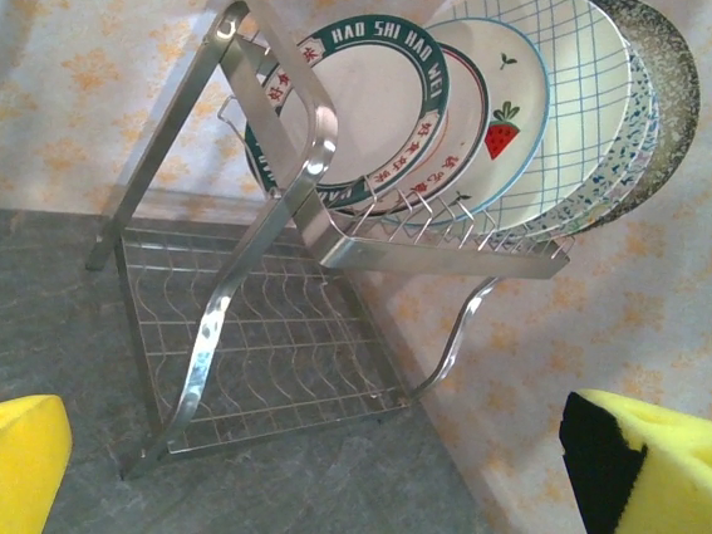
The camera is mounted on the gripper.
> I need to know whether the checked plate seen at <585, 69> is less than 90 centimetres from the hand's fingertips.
yes
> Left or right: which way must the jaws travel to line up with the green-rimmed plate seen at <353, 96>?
right
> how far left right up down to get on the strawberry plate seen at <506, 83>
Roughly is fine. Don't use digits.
right: sixteen centimetres, up: zero centimetres
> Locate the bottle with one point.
not in frame
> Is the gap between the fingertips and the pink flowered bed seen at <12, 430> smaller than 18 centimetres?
not visible
